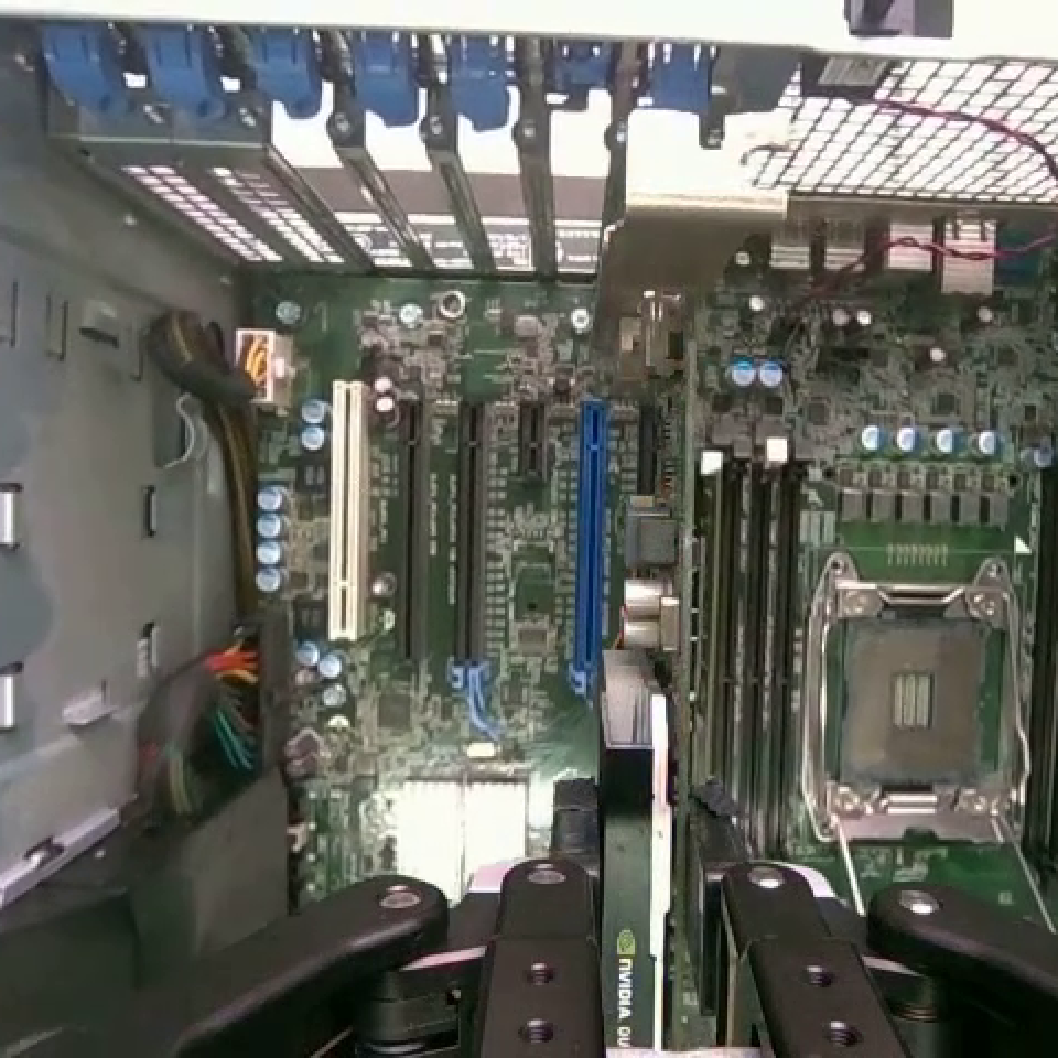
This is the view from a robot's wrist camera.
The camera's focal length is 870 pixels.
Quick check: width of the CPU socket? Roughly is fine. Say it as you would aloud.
Eight centimetres.
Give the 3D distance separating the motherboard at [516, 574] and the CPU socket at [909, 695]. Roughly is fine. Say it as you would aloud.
Fourteen centimetres.
